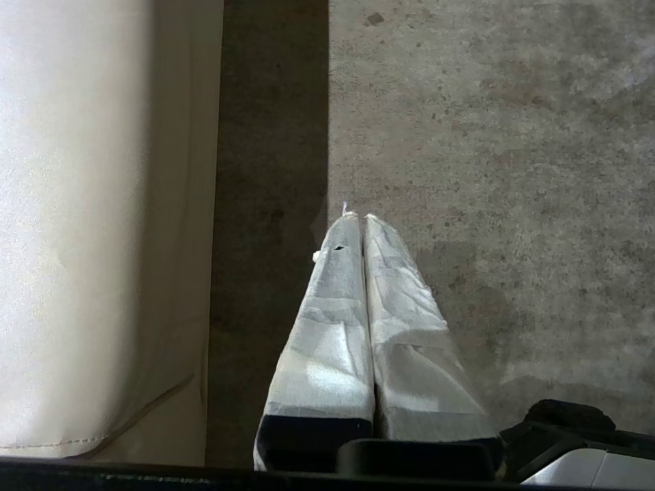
Operator: Does pixel (145, 189) appear deeper in the image than pixel (469, 354)? (Y/N)
Robot: N.
Operator: Is the camera more than 0.4 m away from pixel (537, 413)? (Y/N)
Robot: Y.
Operator: What distance separates pixel (595, 65) from the camera? Reply in plain English.
Robot: Measured from the camera, pixel (595, 65) is 0.676 m away.
Operator: I want to know how far pixel (213, 455) is from the camera. Reply in plain English.
Robot: The depth of pixel (213, 455) is 0.585 m.
Operator: Pixel (382, 74) is how far from the camera? Reply in plain English.
Robot: As far as I can tell, pixel (382, 74) is 0.656 m from the camera.
Operator: How far from the camera would you say pixel (589, 468) is? Reply in plain English.
Robot: The range from the camera to pixel (589, 468) is 0.358 m.
